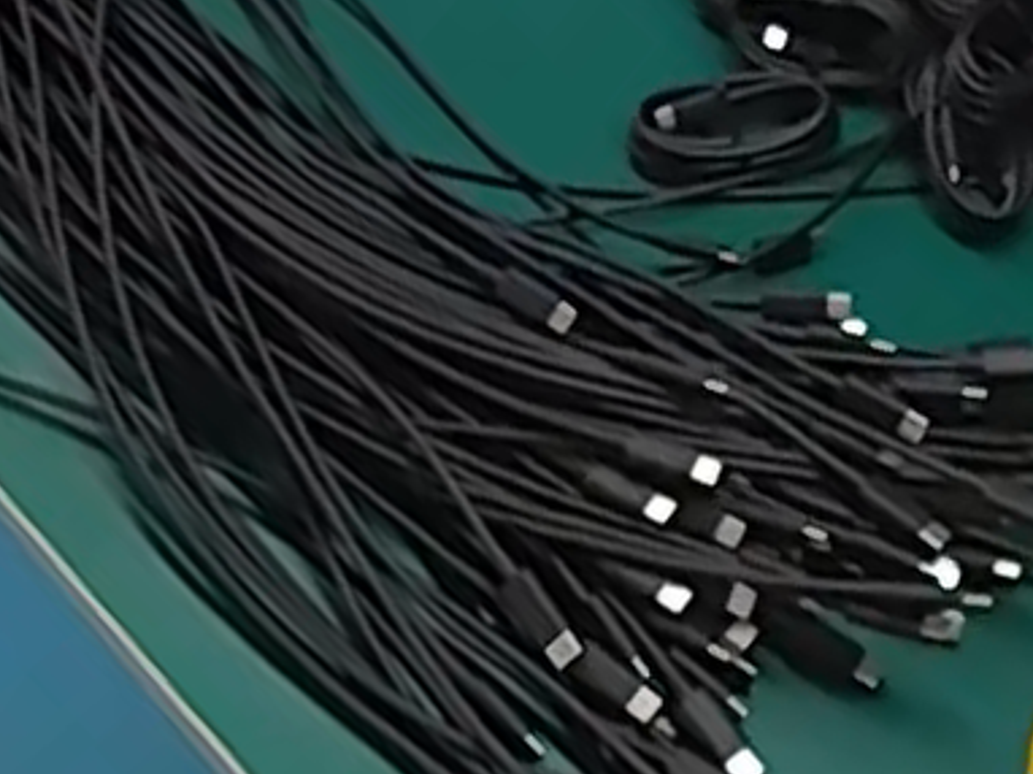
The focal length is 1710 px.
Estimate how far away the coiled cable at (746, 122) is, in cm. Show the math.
Opposite edges: (626, 144), (839, 113)
Physical size: about 7.8 cm
Size in the image = sqrt((839 - 626)^2 + (144 - 113)^2) = 215 px
Distance from the camera = focal length * physical size / size in the image = 1710 * 7.8 / 215 = 62.0 cm
